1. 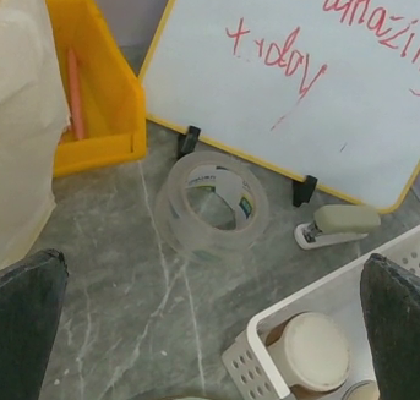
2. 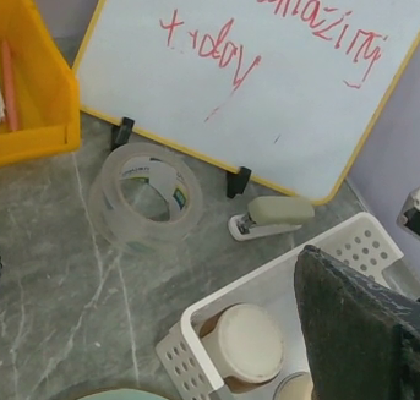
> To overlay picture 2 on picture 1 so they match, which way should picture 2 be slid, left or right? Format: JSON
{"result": "right"}
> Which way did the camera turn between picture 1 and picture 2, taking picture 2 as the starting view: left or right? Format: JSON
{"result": "left"}
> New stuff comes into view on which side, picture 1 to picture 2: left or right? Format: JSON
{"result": "right"}
